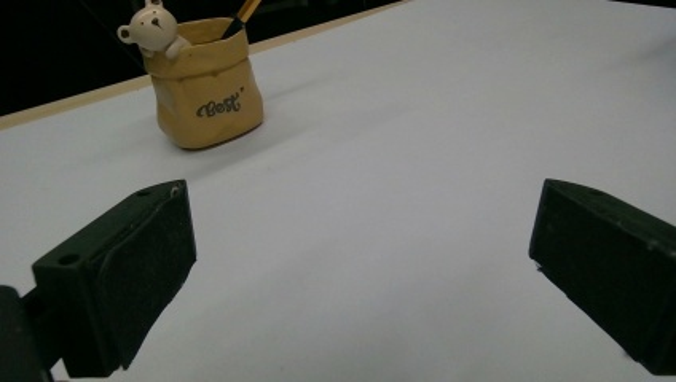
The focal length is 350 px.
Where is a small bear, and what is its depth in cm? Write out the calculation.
Position in the image: (150, 31)
Edges: (140, 50), (173, 17)
Span in the image = √((173 − 140)² + (50 − 17)²) = 47 px
True span ≈ 2.9 cm
Distance = focal length × true span / span in the image = 350 × 2.9 / 47 = 21.6 cm
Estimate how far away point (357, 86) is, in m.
0.339
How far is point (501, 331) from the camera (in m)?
0.149
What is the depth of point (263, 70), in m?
0.387
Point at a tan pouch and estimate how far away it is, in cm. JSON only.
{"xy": [208, 93], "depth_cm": 24.7}
